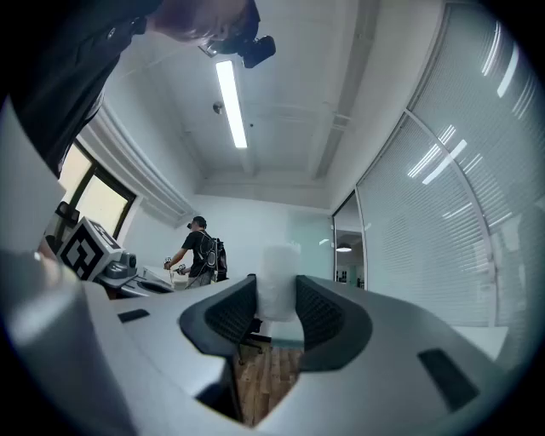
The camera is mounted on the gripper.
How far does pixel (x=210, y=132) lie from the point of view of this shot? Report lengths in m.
2.023 metres.
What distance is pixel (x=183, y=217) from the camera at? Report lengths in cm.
I'd say 244.2 centimetres.
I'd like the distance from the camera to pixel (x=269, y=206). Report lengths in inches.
Estimated at 96.9 inches.
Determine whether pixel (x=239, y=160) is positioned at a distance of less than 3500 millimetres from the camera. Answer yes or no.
yes
